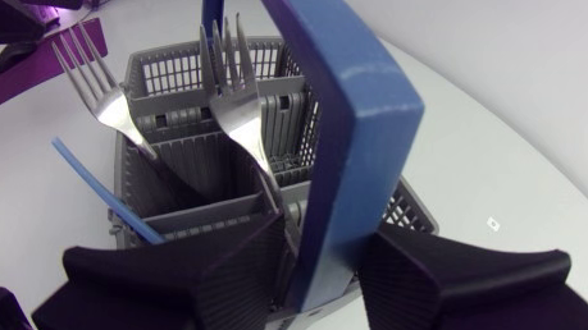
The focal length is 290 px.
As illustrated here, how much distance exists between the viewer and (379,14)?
1.898ft

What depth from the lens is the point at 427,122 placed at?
0.400 m

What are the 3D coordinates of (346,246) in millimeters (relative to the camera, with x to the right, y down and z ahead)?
(14, 23, 78)

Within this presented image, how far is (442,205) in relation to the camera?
0.979 feet

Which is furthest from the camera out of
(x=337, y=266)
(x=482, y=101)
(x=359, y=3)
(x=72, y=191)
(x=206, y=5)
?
(x=359, y=3)

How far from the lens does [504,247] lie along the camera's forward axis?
10.36 inches

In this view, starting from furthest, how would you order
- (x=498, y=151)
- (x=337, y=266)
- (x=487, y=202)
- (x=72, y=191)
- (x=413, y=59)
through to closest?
(x=413, y=59) → (x=498, y=151) → (x=487, y=202) → (x=72, y=191) → (x=337, y=266)

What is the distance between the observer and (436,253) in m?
0.056

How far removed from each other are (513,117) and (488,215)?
27.8 cm

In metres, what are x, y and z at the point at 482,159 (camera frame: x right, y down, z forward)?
(0.274, -0.004, 0.363)

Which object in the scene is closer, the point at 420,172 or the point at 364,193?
the point at 364,193

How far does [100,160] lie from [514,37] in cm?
65.0

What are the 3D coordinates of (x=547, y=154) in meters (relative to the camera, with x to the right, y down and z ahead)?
(0.480, -0.011, 0.400)

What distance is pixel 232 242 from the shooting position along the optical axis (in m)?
0.066

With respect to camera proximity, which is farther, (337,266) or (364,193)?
(337,266)

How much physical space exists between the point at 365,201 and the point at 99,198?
0.920ft

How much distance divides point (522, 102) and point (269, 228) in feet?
1.816

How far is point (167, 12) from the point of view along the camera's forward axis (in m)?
0.564

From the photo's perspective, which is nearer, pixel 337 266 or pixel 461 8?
pixel 337 266

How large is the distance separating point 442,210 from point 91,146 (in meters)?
0.412

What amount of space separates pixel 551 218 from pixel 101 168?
59.0cm

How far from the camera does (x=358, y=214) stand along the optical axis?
6.8 centimetres

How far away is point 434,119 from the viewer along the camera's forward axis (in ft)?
1.338
